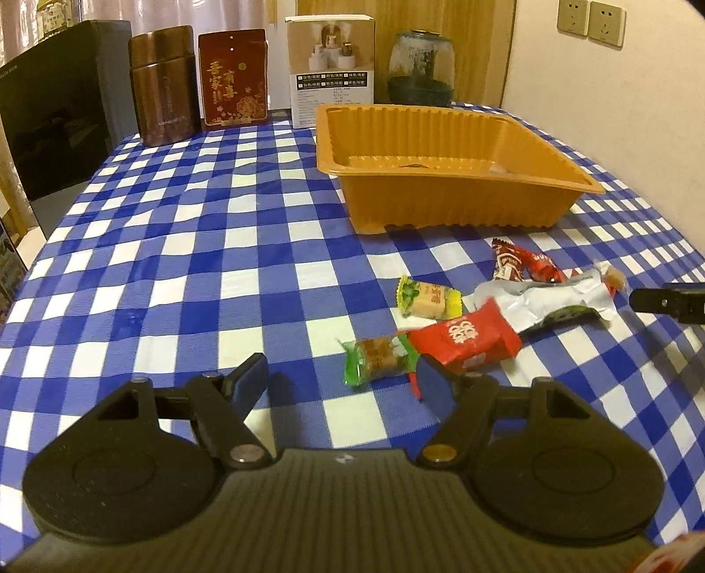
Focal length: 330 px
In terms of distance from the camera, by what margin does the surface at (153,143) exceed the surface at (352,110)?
About 2.8in
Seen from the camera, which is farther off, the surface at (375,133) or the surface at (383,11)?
The surface at (383,11)
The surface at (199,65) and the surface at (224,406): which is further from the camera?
The surface at (199,65)
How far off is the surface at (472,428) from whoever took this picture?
About 2.6in
